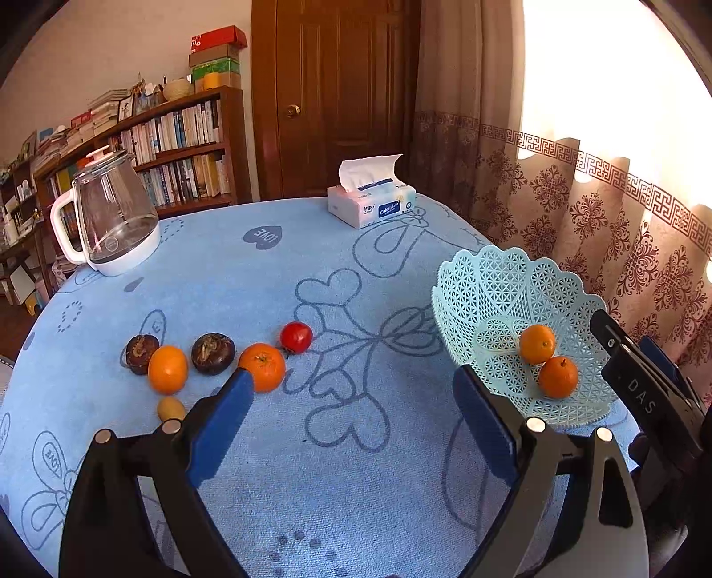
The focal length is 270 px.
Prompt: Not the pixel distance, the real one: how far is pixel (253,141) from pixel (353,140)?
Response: It comes to 508 mm.

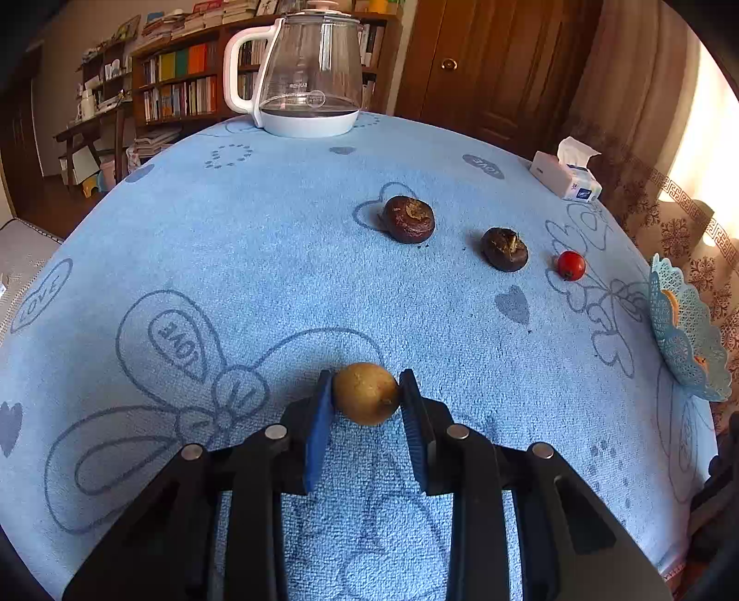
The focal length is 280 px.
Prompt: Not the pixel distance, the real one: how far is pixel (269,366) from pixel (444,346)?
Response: It comes to 92 mm.

